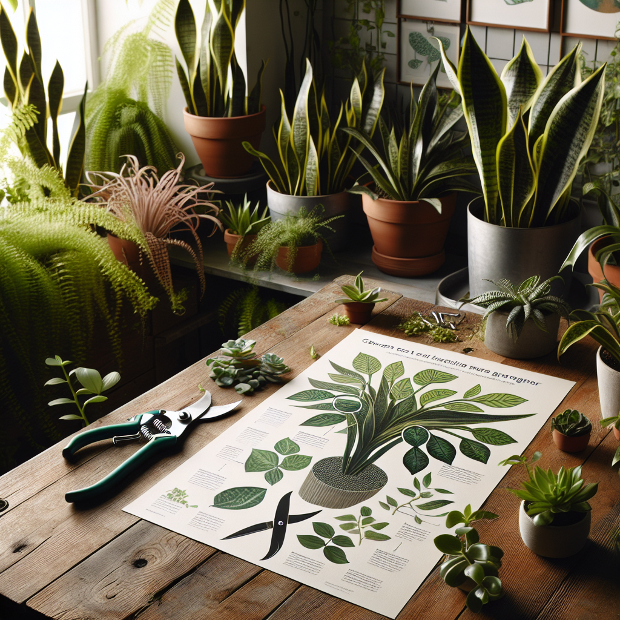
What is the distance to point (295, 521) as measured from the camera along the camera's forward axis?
3.01 ft

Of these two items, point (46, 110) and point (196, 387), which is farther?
point (46, 110)

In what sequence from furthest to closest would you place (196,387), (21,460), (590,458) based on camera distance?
(21,460) → (196,387) → (590,458)

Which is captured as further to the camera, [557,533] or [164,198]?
[164,198]

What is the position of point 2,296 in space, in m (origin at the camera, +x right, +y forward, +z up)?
(-0.70, 1.62, 0.03)

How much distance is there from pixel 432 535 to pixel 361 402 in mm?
312

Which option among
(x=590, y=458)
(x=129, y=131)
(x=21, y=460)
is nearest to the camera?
(x=590, y=458)

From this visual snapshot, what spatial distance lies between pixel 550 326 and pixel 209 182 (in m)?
1.34

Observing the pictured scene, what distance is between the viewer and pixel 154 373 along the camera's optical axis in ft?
7.16

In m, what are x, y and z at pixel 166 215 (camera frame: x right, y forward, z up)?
(-0.40, 2.00, 0.27)

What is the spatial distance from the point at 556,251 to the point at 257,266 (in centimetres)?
82

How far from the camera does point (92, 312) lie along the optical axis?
1791 millimetres

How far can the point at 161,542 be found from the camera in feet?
2.92

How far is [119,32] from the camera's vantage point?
2.31 metres

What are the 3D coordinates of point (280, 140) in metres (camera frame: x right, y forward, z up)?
(-0.09, 2.15, 0.51)

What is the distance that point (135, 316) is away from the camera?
202 centimetres

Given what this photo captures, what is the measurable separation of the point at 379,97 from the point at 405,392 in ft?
3.90

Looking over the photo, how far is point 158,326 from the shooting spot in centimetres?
211

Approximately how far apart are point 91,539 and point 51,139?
6.36ft

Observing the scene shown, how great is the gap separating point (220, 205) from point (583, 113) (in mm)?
1157

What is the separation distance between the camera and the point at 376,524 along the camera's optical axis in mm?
909

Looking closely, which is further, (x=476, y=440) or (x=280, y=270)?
(x=280, y=270)

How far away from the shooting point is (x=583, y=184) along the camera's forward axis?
6.79 ft
